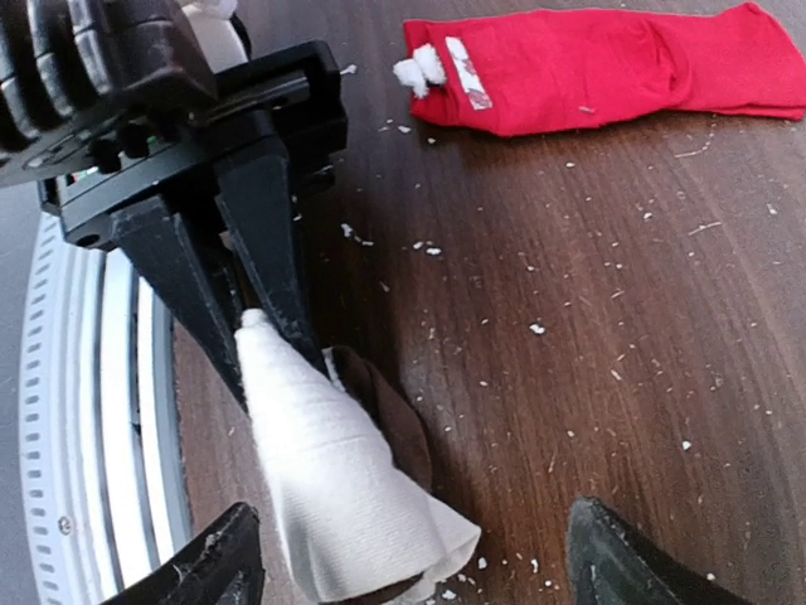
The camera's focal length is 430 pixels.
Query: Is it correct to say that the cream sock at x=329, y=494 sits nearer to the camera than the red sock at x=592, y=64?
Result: yes
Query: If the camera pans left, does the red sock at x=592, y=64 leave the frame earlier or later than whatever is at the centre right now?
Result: earlier
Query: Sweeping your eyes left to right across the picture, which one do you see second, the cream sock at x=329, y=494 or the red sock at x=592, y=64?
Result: the red sock
